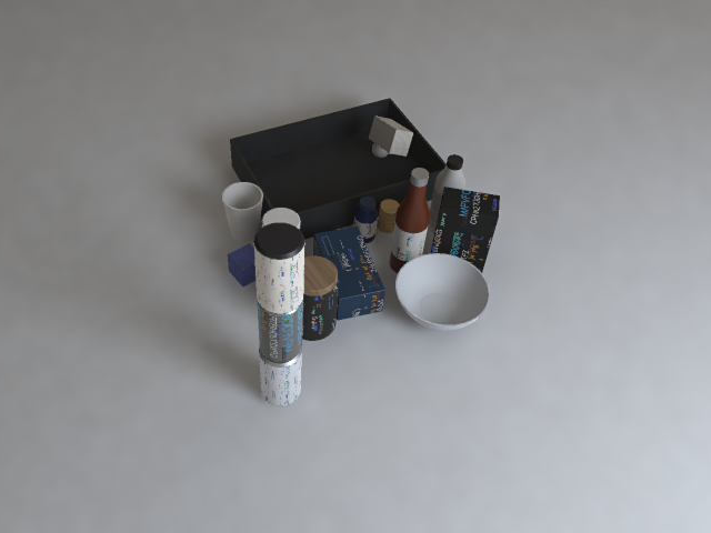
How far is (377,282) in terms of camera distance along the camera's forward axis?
4.372ft

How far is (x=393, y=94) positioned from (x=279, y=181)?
1.374 feet

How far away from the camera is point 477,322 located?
1366mm

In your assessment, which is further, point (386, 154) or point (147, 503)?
point (386, 154)

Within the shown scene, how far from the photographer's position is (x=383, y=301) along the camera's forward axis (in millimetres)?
1384

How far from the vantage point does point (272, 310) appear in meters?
1.03

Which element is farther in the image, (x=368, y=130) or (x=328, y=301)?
(x=368, y=130)

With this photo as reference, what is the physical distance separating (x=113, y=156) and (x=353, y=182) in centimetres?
52.3

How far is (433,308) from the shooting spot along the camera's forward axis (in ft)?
4.52

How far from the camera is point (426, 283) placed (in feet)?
4.61

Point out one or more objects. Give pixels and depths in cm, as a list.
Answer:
- jar [319,298]: 122.4 cm
- bottle [411,222]: 132.6 cm
- box [466,224]: 135.3 cm
- can [280,380]: 116.0 cm

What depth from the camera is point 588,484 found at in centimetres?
117.0

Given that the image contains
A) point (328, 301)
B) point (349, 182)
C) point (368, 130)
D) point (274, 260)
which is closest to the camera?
point (274, 260)

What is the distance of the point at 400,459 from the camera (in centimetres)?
117.5

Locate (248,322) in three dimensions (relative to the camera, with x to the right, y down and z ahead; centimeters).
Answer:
(-19.2, 10.0, 133.1)

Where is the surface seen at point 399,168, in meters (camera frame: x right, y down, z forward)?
(0.095, -0.214, 1.631)

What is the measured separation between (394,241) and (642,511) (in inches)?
23.70

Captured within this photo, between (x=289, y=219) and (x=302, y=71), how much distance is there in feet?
2.16
